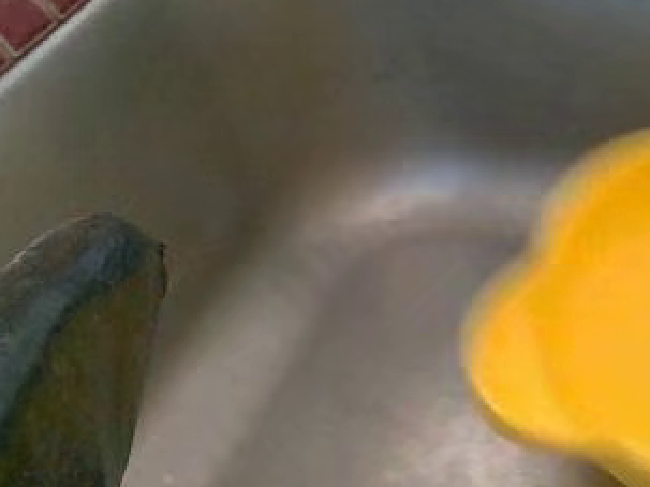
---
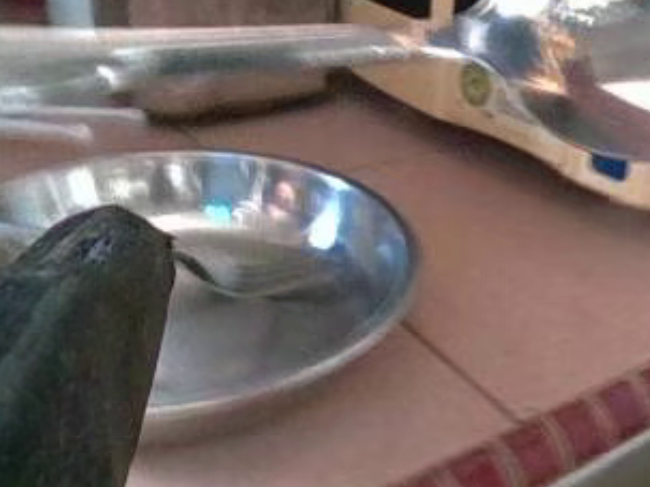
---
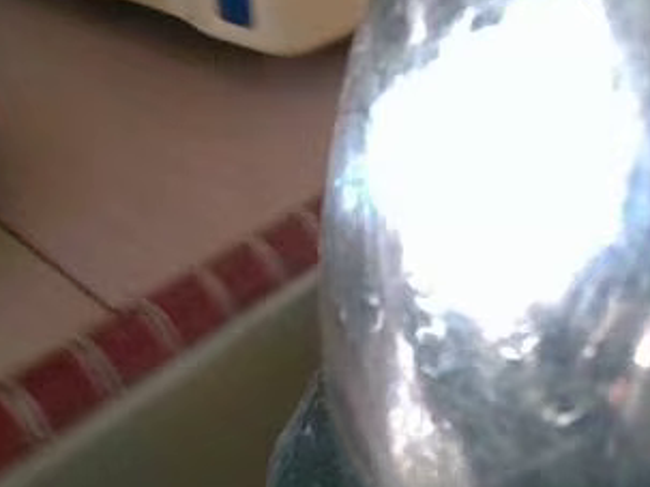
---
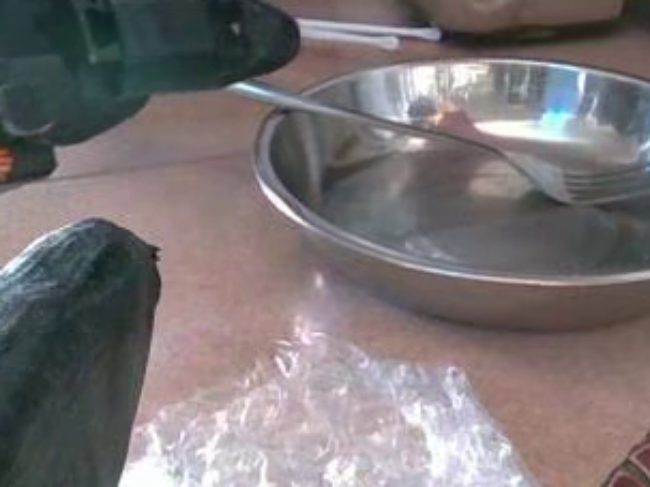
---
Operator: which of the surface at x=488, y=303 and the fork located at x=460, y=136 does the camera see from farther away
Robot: the fork located at x=460, y=136
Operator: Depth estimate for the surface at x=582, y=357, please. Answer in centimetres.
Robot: Estimated at 22.8 cm.
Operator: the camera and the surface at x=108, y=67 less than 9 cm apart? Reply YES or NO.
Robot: NO
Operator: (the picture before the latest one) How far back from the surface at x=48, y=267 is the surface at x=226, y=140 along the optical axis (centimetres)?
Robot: About 5.2 cm.
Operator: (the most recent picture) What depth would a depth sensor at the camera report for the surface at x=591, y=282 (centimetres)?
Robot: Estimated at 20.3 cm.
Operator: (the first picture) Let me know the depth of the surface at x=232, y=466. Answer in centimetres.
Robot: Close to 30.5 cm.
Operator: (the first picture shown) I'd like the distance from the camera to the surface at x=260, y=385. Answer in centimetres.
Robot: About 32.1 cm from the camera.
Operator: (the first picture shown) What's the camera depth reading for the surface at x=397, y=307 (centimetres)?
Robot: Depth: 32.4 cm.
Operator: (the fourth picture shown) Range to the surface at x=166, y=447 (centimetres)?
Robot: The depth is 19.6 cm.
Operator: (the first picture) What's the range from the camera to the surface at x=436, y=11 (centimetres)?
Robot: The depth is 29.6 cm.
